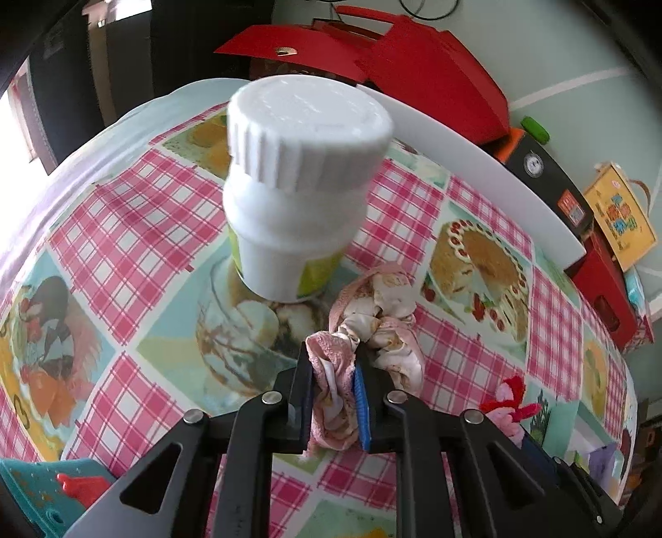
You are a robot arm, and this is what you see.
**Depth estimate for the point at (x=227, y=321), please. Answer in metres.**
Roughly 0.126 metres.

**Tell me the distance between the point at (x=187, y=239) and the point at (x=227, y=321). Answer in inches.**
Roughly 2.4 inches.

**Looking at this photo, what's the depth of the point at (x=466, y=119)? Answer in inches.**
Roughly 9.0 inches.

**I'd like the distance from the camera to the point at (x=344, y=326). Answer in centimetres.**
Roughly 11.7 centimetres.

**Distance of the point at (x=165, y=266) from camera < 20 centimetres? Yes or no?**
Yes.

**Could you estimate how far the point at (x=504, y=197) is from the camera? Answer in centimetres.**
Roughly 25.9 centimetres.

